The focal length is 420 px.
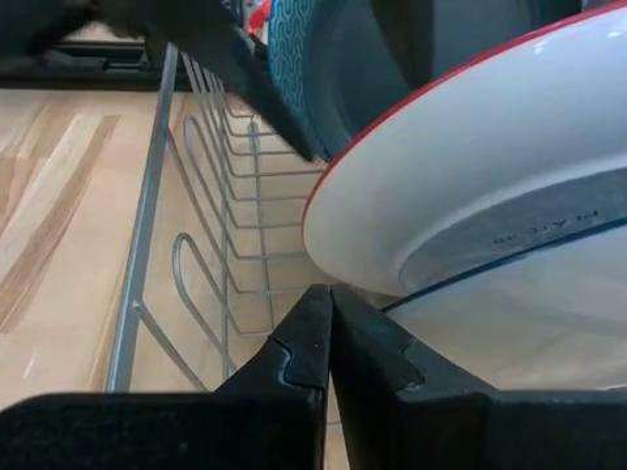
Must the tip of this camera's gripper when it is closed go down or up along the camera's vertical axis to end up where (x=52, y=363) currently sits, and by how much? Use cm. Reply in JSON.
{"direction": "down", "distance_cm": 4.4}

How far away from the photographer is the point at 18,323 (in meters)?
0.212

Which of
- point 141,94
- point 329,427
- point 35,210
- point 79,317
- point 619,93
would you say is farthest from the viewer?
point 141,94

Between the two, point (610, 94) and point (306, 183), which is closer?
point (610, 94)

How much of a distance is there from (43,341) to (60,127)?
0.176m

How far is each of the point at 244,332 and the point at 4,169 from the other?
0.208m

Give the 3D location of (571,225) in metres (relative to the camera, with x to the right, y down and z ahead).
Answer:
(0.055, -0.002, 0.092)

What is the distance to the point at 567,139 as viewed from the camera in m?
0.082

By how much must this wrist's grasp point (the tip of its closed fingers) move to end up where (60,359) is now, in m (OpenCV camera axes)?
(-0.130, 0.043, 0.092)

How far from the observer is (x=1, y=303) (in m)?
0.219

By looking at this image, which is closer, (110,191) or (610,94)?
(610,94)

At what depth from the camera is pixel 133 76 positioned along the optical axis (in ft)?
1.134

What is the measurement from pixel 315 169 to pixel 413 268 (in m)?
0.188

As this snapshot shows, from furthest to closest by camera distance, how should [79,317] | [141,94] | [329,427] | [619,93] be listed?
1. [141,94]
2. [79,317]
3. [329,427]
4. [619,93]

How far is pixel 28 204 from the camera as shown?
0.858 ft

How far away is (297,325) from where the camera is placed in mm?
81

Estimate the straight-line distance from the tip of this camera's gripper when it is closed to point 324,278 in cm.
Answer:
12.8

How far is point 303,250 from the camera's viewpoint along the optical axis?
9.75 inches

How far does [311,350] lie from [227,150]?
248mm

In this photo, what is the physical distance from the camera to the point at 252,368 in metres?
0.065

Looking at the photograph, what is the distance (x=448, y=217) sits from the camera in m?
0.098

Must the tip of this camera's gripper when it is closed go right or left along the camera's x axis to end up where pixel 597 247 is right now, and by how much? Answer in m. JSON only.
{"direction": "right", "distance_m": 0.051}

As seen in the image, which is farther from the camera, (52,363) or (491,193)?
(52,363)

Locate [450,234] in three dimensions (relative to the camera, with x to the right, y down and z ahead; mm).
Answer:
(32, 0, 100)

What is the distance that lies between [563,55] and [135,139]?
0.949 ft

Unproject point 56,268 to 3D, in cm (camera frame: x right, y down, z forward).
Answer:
(-14.4, 1.9, 23.3)

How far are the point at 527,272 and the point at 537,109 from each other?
35mm
